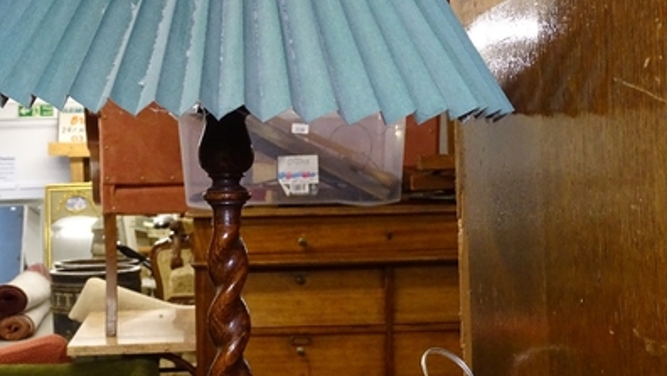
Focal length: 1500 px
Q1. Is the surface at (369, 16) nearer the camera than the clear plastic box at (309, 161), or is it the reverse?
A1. The surface at (369, 16), I think.

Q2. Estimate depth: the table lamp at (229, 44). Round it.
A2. Roughly 93 cm from the viewpoint.

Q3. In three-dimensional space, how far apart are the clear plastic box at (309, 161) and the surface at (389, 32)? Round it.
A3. Roughly 194 cm in a straight line.

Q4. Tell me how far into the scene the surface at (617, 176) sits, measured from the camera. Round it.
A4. About 95 cm from the camera.

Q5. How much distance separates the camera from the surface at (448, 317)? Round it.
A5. About 296 cm from the camera.

